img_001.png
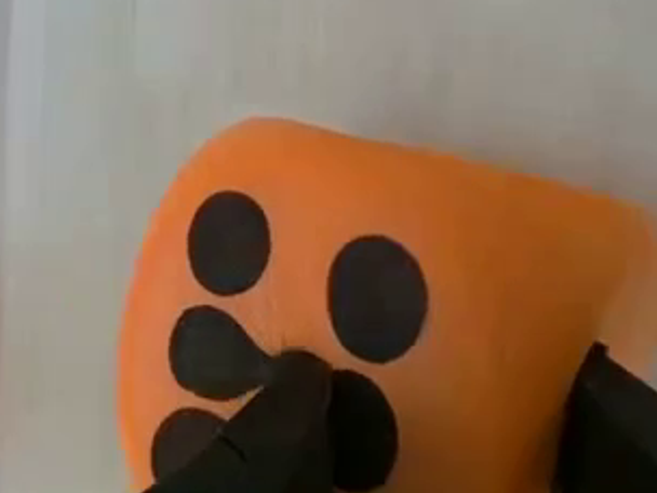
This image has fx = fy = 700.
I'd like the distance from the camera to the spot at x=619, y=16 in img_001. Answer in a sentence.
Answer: Its depth is about 17.1 cm.
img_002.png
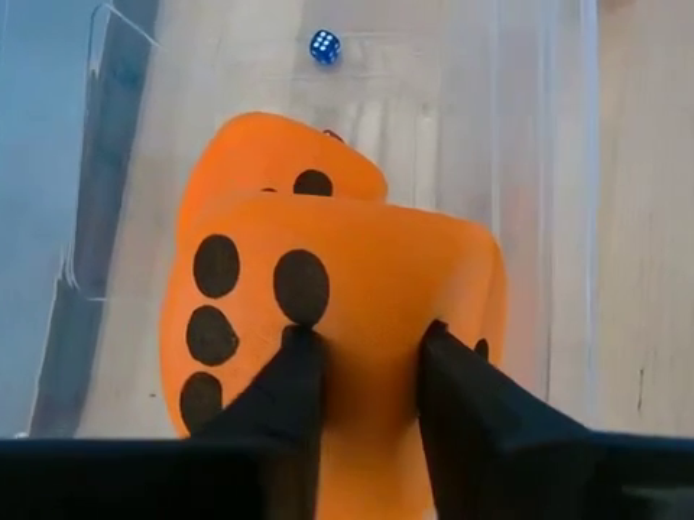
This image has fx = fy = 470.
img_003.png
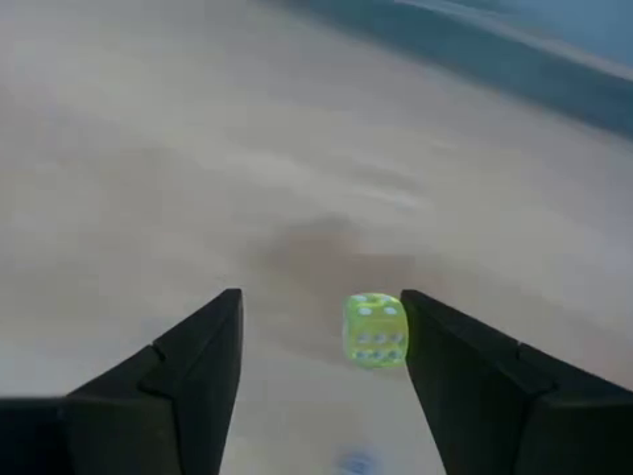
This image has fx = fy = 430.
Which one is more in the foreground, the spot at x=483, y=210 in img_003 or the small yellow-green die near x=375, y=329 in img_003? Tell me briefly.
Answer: Should be the small yellow-green die near x=375, y=329 in img_003.
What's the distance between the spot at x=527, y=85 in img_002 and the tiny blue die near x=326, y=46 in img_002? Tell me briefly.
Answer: About 11.7 cm apart.
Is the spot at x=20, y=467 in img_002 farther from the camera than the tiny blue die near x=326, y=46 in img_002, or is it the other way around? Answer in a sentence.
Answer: The tiny blue die near x=326, y=46 in img_002 is more distant.
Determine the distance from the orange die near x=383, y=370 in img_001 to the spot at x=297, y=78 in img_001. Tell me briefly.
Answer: Estimated: 12.3 cm.
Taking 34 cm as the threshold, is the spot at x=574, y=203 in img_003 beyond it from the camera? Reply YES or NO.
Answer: NO
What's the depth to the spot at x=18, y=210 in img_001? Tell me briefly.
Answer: 23.1 cm, roughly.
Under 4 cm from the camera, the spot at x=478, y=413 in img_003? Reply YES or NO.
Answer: NO
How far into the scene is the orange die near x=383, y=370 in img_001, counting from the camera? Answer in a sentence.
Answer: The camera is 9.5 cm from the orange die near x=383, y=370 in img_001.
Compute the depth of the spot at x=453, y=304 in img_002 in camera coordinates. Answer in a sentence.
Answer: It's 10.4 cm away.
